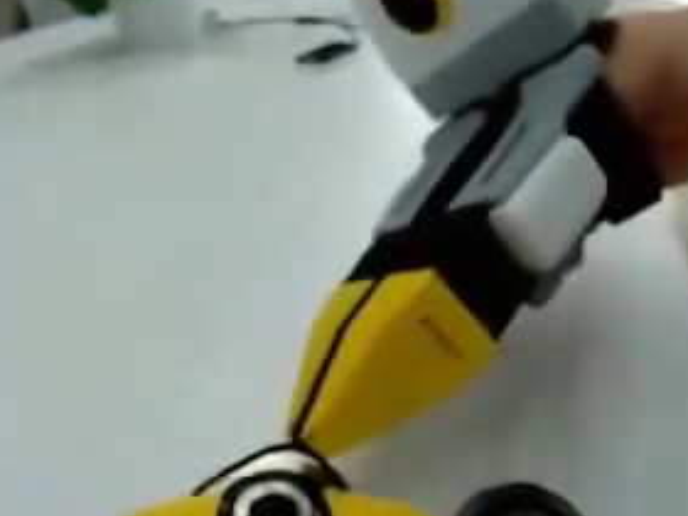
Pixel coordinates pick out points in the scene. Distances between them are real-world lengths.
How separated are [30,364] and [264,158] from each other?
0.690 feet

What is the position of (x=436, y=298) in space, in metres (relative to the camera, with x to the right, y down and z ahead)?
(0.021, 0.009, 0.116)

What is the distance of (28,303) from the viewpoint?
0.675 feet

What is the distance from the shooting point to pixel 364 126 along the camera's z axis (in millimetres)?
399

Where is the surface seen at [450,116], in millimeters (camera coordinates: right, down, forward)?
(43, -54, 196)

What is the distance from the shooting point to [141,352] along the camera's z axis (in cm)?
18.8

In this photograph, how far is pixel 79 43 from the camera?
2.588ft

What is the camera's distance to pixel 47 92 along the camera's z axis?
50.7cm

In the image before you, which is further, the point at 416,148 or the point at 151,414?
the point at 416,148

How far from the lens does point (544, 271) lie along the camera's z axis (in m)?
0.122

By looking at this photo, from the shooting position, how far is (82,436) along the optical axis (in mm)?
152

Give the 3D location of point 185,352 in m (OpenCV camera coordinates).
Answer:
(-0.060, 0.036, 0.190)

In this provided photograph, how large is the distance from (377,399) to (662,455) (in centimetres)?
12.3

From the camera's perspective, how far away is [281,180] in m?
0.314

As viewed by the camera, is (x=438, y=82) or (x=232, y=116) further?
(x=232, y=116)

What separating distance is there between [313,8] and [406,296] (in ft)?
3.361

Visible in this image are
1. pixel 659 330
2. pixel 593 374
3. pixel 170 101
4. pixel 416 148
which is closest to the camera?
pixel 593 374

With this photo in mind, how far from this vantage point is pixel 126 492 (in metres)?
0.137

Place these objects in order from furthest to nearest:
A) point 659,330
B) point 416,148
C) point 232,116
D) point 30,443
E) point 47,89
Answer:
point 47,89 → point 232,116 → point 416,148 → point 659,330 → point 30,443

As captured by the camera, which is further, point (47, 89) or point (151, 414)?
point (47, 89)

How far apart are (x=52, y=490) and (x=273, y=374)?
0.288 feet

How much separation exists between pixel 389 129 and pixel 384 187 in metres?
0.103

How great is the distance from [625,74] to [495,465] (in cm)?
13.6
